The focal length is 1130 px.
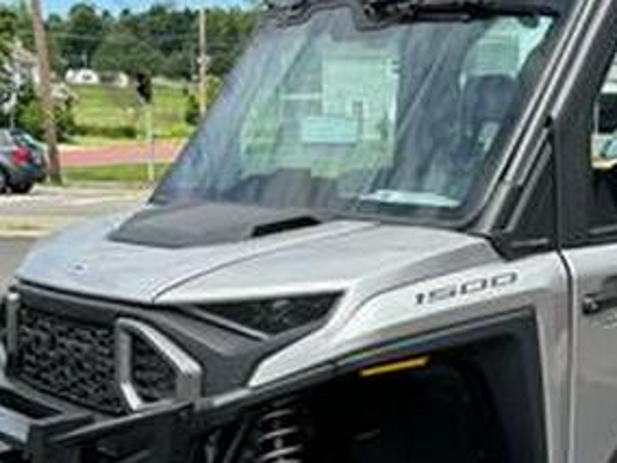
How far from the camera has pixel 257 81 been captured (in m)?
3.85

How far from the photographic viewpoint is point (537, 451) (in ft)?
9.66

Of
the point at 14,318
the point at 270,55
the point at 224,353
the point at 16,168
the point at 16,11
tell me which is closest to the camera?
the point at 224,353

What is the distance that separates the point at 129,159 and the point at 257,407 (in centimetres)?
4639

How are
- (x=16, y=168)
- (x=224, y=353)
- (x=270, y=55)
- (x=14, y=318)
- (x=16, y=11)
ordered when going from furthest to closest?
(x=16, y=11)
(x=16, y=168)
(x=270, y=55)
(x=14, y=318)
(x=224, y=353)

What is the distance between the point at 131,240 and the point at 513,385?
1.13 metres

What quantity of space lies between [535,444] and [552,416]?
9 centimetres

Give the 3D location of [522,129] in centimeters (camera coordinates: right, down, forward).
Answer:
(56, -27, 295)

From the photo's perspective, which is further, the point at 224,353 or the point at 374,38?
the point at 374,38

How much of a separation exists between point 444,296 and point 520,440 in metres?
0.47

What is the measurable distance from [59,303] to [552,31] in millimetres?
1494

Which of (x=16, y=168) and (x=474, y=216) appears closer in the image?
(x=474, y=216)

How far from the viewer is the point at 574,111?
117 inches

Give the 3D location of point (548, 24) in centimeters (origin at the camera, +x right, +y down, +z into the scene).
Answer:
(66, -57, 308)

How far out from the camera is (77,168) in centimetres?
4215

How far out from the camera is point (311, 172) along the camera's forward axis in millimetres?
3428

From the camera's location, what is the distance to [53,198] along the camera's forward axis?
27.5 meters

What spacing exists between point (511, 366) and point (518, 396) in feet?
0.28

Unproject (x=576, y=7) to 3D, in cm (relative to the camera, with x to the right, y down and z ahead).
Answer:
(73, -62, 305)

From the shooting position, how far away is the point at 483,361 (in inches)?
114

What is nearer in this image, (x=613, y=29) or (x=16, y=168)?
(x=613, y=29)

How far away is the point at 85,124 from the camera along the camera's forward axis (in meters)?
78.4

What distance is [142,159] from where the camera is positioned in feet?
158
